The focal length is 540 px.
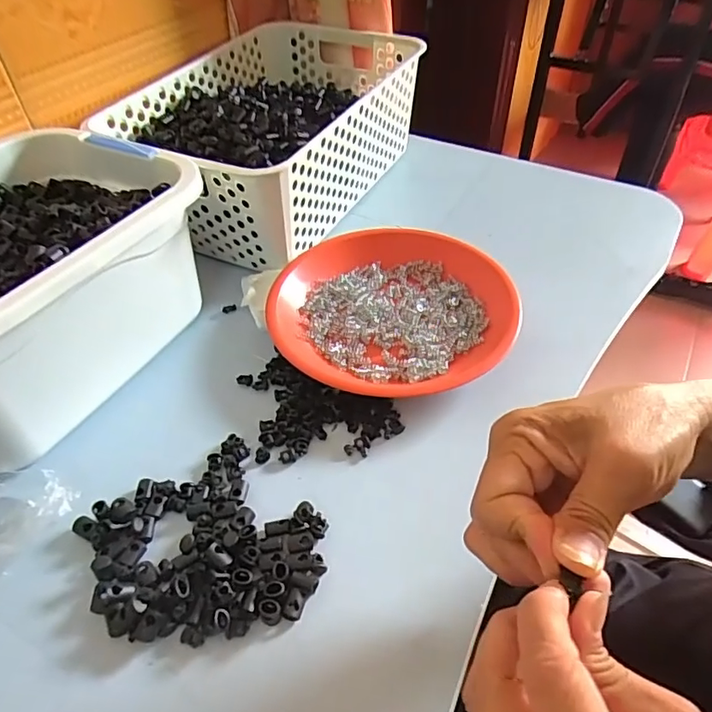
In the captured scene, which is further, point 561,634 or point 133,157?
point 133,157

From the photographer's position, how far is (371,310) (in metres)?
0.444

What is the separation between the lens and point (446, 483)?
0.345 metres

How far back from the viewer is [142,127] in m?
0.514

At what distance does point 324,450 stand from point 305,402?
0.131 feet

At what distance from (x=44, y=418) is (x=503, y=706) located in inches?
12.45

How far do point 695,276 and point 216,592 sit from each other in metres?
1.542

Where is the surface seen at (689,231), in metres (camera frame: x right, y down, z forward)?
(0.970, -0.362, 1.566)

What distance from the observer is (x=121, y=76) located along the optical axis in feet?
1.657

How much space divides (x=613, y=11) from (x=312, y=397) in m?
1.408

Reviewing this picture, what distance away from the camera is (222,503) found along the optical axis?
0.327 meters

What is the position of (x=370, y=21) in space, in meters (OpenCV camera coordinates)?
(0.017, -0.370, 0.604)

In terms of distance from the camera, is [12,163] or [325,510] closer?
[325,510]

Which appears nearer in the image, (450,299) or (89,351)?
(89,351)

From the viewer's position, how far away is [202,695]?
25.7 centimetres

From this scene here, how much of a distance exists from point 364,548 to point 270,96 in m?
0.455

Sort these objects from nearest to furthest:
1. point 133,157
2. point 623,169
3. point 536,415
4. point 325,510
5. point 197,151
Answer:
1. point 536,415
2. point 325,510
3. point 133,157
4. point 197,151
5. point 623,169

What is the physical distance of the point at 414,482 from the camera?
345mm

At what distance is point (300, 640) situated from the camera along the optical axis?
10.78 inches

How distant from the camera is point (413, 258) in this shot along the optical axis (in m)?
0.486

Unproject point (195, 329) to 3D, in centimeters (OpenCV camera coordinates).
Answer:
(-13.4, -2.2, 44.8)

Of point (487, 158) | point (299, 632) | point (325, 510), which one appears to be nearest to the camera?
point (299, 632)

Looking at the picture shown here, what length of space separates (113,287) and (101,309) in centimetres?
1.7
